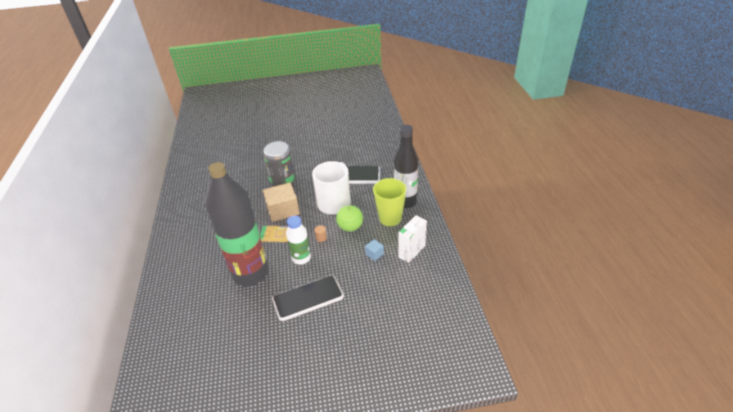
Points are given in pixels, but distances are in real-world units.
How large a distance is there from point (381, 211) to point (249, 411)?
1.773ft

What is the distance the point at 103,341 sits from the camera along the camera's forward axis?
107.4cm

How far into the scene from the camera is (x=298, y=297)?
1.063 m

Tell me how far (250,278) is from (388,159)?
56.4cm

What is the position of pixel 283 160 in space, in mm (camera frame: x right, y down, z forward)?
(-223, -122, 1292)

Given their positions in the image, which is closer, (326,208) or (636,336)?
(326,208)

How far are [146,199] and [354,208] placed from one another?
0.703 metres

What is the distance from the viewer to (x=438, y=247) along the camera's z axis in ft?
3.822

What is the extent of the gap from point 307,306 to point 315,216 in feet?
0.960

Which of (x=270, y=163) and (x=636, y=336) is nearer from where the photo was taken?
(x=270, y=163)

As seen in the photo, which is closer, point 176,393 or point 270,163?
point 176,393

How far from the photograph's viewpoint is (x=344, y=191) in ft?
4.053

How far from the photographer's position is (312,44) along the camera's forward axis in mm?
1805

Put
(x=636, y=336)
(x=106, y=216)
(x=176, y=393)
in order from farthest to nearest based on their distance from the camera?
(x=636, y=336)
(x=106, y=216)
(x=176, y=393)

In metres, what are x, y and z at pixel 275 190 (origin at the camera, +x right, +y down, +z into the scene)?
(-0.239, -0.040, 1.261)

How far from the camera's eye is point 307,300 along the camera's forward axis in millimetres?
1056

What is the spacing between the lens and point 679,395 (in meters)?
1.598

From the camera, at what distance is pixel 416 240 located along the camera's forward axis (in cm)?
111.6

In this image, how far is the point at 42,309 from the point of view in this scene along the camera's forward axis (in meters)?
0.867

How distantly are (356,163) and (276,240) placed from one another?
362 mm

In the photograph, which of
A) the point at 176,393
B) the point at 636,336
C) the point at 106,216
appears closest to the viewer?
the point at 176,393

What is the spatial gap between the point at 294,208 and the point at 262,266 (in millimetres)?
212

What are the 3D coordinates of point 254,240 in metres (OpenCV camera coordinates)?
(-0.242, 0.075, 1.035)
